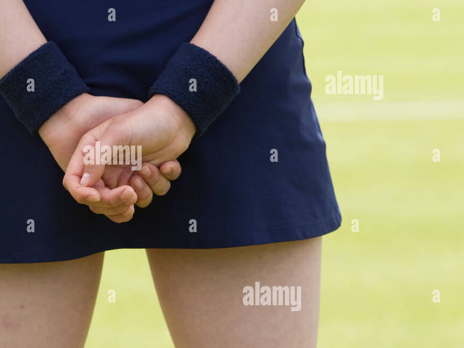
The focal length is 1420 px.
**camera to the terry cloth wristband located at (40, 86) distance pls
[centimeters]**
About 141.0 cm.

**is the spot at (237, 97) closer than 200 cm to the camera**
Yes.

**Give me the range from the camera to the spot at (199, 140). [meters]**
About 1.466 m.

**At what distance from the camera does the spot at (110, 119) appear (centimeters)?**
About 141.2 cm.

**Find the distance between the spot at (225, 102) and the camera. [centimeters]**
About 142.6 cm.

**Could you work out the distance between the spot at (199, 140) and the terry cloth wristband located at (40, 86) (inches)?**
About 7.1 in.

